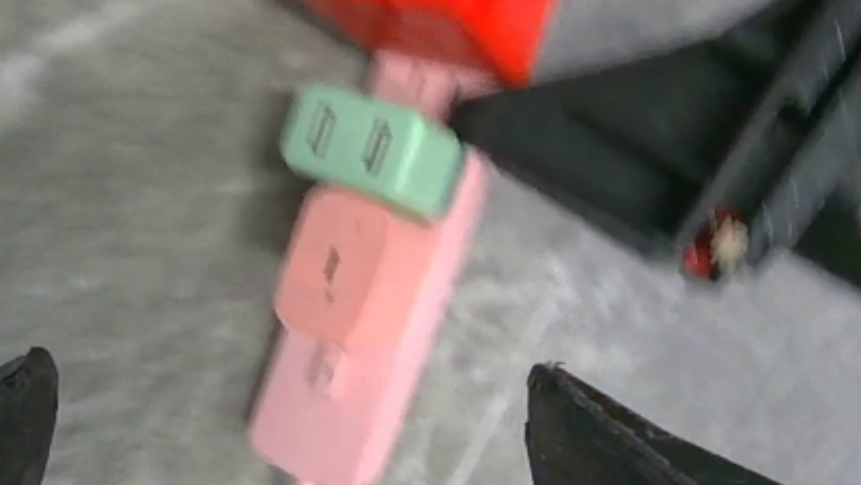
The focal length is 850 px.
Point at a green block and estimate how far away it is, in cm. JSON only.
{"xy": [347, 139], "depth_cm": 23.4}
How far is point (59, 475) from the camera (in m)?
0.266
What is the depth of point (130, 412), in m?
0.275
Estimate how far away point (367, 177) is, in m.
0.230
